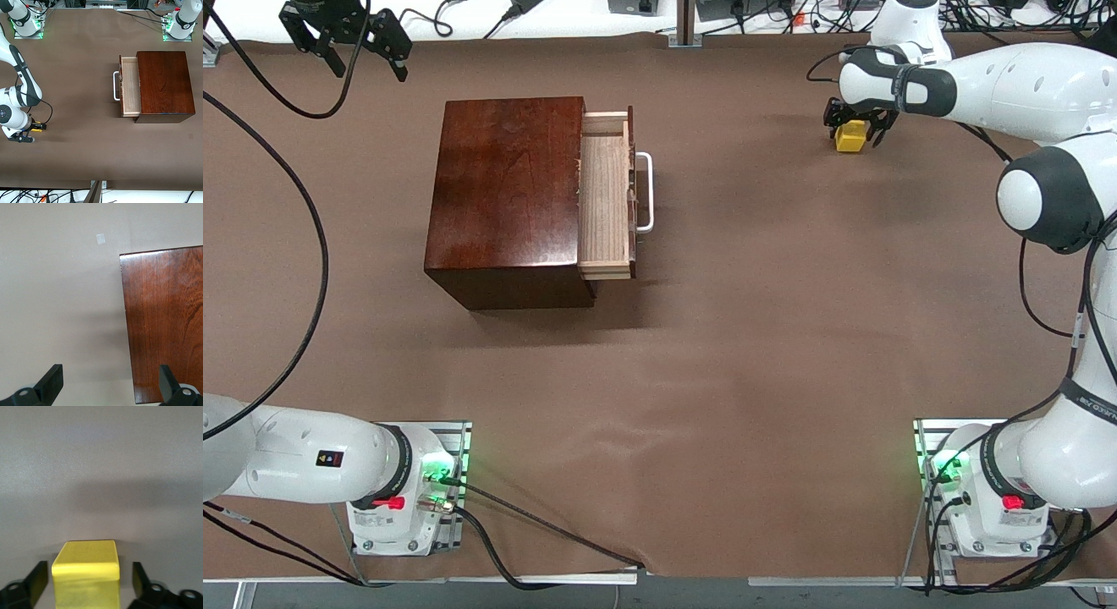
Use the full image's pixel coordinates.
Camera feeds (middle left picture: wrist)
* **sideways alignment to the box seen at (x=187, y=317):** 6 inches right
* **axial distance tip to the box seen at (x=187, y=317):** 7 inches
